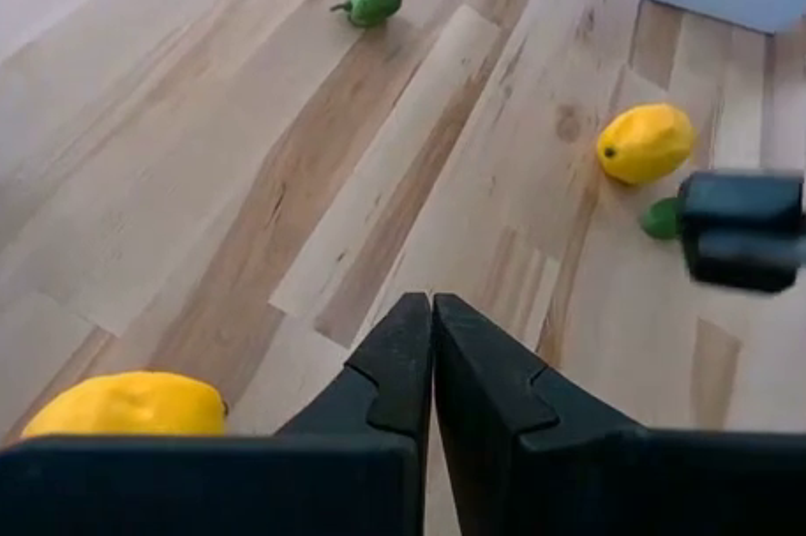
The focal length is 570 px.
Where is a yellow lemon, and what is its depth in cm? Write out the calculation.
Location: (141, 402)
Edges: (46, 406), (222, 402)
Apparent size = sqrt((222 - 46)**2 + (406 - 402)**2) = 176 px
True size ~ 5.8 cm
Distance from the camera = focal length * true size / apparent size = 570 * 5.8 / 176 = 18.8 cm
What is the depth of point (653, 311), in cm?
33.9
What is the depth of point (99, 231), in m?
0.259
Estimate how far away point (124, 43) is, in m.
0.313
